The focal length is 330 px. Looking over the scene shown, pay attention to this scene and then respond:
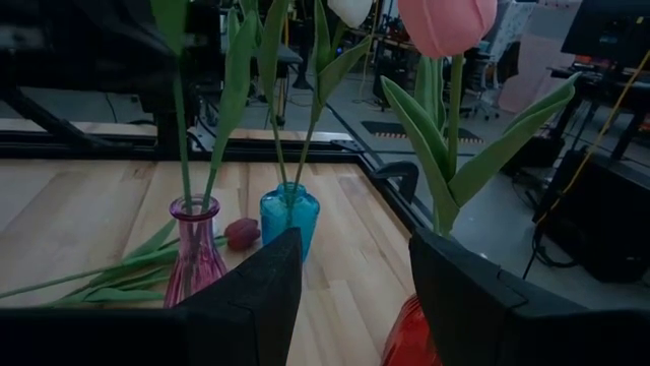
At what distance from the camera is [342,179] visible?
62.6cm

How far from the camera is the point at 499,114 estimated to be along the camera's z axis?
465.6 centimetres

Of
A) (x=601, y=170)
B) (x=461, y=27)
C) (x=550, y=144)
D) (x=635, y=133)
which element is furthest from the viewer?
(x=550, y=144)

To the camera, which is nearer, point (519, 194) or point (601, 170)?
point (601, 170)

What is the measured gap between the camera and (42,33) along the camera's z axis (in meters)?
0.192

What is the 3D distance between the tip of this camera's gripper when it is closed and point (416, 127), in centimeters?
7.8

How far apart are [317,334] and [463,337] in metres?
0.278

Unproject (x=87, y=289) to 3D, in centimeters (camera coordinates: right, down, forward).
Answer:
(-24.0, 10.5, 32.6)

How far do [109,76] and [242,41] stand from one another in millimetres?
85

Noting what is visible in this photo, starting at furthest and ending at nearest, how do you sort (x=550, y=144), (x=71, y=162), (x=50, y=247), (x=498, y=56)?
(x=498, y=56)
(x=550, y=144)
(x=71, y=162)
(x=50, y=247)

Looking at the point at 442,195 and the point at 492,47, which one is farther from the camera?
the point at 492,47

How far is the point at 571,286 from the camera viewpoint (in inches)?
67.20

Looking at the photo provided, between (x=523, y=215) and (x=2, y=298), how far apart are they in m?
2.670

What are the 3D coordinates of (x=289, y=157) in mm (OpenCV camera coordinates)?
(-76, -53, 659)

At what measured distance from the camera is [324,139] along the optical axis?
29.93 inches

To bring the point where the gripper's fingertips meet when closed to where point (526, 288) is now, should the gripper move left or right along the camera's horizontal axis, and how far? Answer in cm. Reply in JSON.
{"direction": "right", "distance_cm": 3.0}

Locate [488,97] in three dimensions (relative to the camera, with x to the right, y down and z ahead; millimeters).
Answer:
(2356, -1277, 4840)

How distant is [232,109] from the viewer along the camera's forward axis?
0.719 feet

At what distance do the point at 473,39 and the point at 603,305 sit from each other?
6.850 feet

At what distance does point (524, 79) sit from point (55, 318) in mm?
5245

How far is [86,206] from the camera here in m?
0.444

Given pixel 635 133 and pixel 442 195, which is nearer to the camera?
pixel 442 195

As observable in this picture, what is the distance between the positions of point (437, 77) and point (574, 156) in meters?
2.198

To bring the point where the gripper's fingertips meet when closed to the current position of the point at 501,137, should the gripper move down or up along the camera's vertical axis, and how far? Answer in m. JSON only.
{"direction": "up", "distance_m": 0.039}

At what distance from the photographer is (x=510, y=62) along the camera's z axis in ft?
14.398

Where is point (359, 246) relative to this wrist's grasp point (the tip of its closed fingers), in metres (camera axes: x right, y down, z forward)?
(0.032, 0.068, 0.346)

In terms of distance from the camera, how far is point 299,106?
3.580 meters
